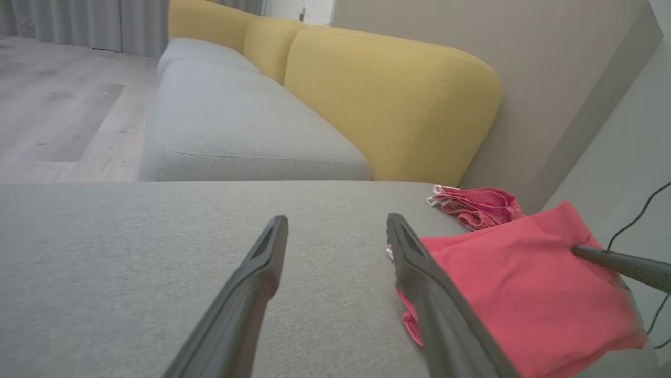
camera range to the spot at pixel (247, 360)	0.06 meters
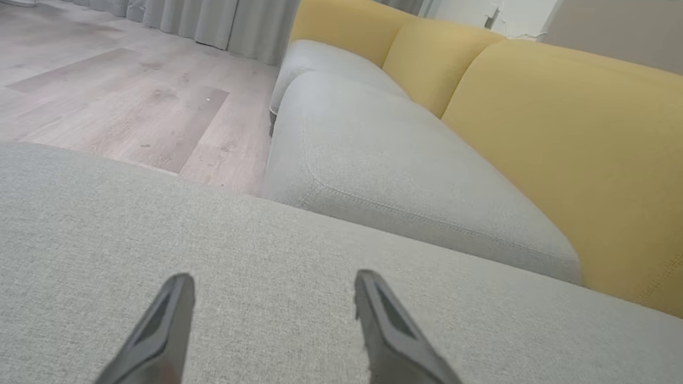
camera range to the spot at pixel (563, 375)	0.34 meters
